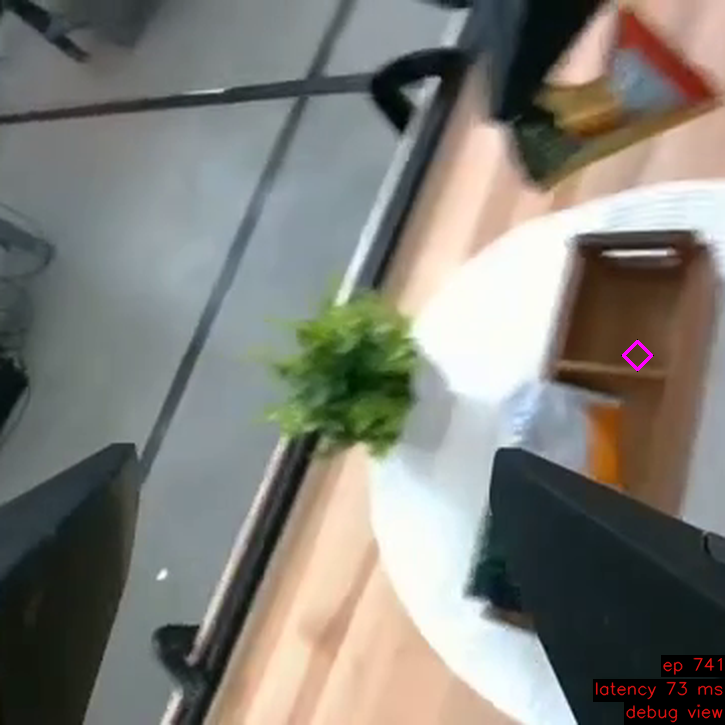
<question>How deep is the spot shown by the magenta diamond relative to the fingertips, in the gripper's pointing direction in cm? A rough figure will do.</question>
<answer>about 29 centimeters</answer>
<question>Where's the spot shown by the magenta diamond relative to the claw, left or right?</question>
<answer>right</answer>
